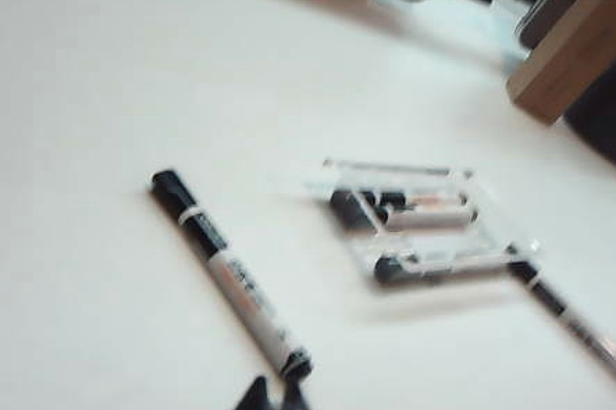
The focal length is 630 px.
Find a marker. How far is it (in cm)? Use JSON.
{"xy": [287, 356], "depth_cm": 31.3}
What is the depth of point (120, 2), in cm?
51.9
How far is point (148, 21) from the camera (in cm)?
51.8
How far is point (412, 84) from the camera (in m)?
0.723
